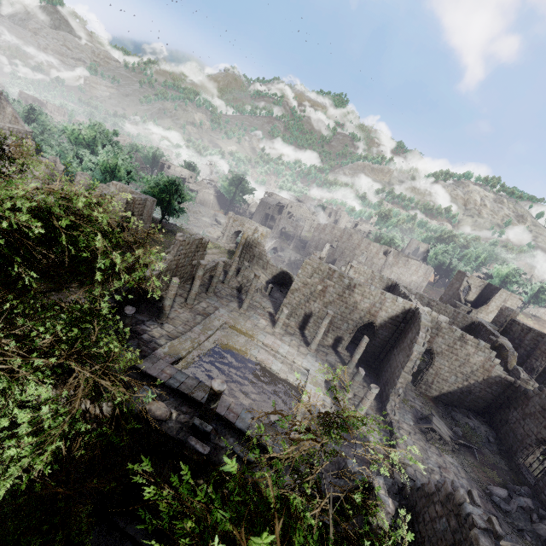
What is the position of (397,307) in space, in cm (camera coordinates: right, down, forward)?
(1086, 302, 2389)

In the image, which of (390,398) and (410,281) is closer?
(390,398)

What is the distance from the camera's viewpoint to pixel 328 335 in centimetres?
2602

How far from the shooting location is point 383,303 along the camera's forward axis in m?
24.1

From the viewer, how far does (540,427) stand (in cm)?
1869

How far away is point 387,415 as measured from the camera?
1861 centimetres

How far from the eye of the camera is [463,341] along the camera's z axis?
22906 millimetres

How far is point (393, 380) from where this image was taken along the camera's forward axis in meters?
20.3

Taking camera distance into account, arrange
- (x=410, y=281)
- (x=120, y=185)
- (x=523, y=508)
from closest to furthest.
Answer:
(x=523, y=508) < (x=120, y=185) < (x=410, y=281)

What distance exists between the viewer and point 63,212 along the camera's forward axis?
3.95m

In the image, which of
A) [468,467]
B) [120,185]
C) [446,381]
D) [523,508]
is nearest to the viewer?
[523,508]

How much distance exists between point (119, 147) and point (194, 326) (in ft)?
152

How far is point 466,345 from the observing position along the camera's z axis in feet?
75.2

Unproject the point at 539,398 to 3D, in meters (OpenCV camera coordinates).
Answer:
(19.30, 9.11, 19.77)

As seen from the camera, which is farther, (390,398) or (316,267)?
(316,267)

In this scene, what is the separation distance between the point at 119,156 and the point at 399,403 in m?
45.8

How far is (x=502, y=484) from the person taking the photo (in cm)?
1742

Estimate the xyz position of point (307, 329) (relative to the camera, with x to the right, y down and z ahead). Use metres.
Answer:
(3.35, 5.50, 26.47)

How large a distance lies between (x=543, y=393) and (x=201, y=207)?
253 feet

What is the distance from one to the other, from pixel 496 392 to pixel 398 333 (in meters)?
9.05

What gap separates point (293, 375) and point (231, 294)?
10.9 m

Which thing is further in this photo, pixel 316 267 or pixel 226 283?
pixel 226 283

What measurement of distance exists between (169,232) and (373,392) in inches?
1537
